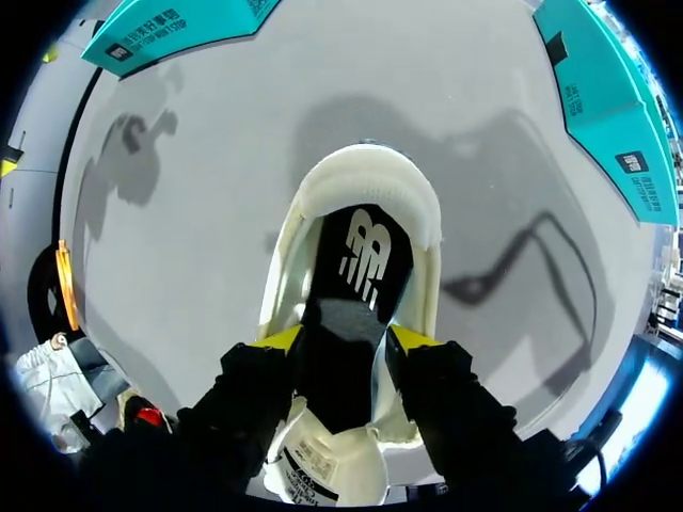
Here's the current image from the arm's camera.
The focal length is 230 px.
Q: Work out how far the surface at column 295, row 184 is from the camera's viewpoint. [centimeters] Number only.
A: 17.9
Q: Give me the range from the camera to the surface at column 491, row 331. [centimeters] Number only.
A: 18.1
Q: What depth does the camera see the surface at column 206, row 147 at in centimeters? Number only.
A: 18.0
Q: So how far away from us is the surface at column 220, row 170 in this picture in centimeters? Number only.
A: 18.2
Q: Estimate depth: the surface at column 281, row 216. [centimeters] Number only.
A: 18.3
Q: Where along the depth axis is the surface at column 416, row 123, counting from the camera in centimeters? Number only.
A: 16.7
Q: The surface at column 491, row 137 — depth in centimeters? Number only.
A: 16.2
